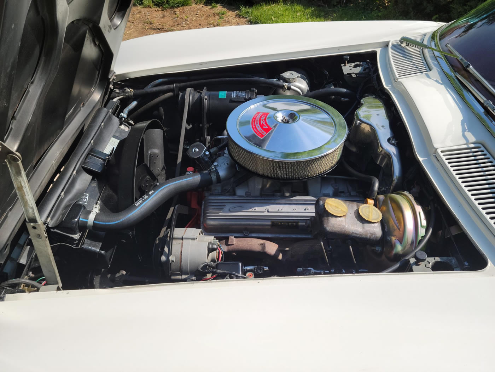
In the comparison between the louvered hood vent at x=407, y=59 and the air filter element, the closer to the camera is the air filter element.
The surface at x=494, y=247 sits 143 cm from the camera.
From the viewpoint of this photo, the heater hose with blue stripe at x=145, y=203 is 167 cm away.
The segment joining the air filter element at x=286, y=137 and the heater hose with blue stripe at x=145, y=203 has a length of 47 cm.
